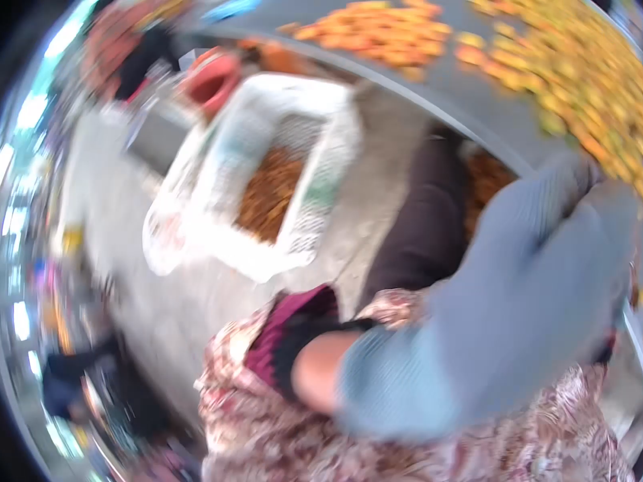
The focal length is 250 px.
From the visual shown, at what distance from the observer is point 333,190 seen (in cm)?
67.3

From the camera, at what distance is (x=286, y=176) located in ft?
2.727

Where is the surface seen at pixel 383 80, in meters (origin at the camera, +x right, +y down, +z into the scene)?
(0.093, -0.272, 0.343)

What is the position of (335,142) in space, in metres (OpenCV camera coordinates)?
(0.030, -0.252, 0.597)

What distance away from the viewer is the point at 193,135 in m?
0.656

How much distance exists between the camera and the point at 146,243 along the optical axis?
0.846 meters

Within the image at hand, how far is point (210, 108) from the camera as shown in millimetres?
628

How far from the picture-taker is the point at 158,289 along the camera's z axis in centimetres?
120.7

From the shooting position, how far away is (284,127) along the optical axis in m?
0.888

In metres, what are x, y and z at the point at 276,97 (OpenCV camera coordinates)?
(-0.161, -0.473, 0.713)

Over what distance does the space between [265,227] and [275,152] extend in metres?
0.274

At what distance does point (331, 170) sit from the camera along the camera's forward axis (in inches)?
25.69

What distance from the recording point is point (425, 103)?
0.320m

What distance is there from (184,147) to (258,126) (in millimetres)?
255
